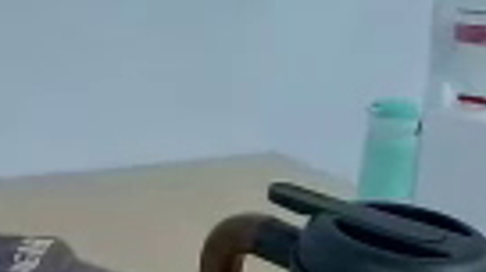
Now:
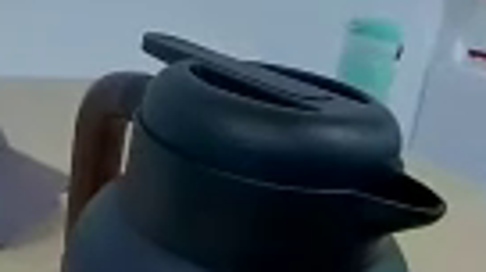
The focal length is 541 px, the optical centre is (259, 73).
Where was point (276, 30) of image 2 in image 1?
[279, 100]
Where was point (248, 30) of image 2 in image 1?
[253, 104]
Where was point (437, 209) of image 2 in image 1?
out of view
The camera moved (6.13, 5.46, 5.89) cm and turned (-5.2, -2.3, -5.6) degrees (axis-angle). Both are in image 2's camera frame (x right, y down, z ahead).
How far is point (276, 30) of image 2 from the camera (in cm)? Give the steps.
In image 1: (279, 100)
Lens distortion: small
With the camera's turn undone = (279, 100) rotated by (5.2, 2.3, 5.6) degrees = (300, 54)
Shift in x = 300 - 276 = 24 px
Pixels from centre = 300 - 259 = 41 px
Depth = (focal length * move right - pixels from centre * move ahead) / shift = (541 * 6.13 - 41 * 5.89) / 24 = (3316.33 - 241.49) / 24 = 3074.84 / 24 = 128.1 cm
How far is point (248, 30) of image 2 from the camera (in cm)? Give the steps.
In image 1: (253, 104)
Lens distortion: small
With the camera's turn undone = (253, 104) rotated by (5.2, 2.3, 5.6) degrees = (274, 55)
Shift in x = 274 - 248 = 26 px
Pixels from centre = 274 - 259 = 15 px
Depth = (focal length * move right - pixels from centre * move ahead) / shift = (541 * 6.13 - 15 * 5.89) / 26 = (3316.33 - 88.35) / 26 = 3227.98 / 26 = 124.2 cm
